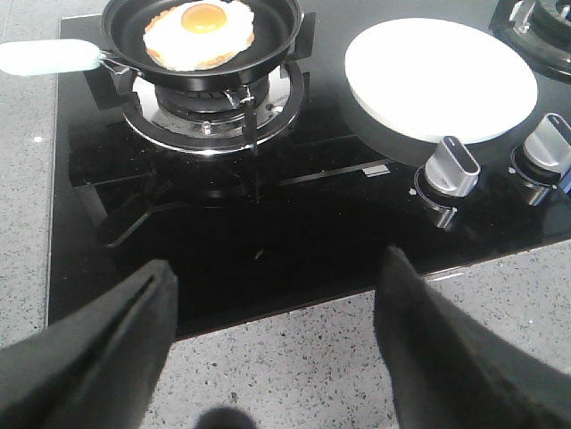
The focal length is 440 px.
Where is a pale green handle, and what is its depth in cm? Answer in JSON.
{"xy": [38, 57], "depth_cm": 28.3}
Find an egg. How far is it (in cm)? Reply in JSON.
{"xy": [197, 35], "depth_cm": 37.1}
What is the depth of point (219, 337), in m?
0.29
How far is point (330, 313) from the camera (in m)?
0.30
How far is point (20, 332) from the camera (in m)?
0.29
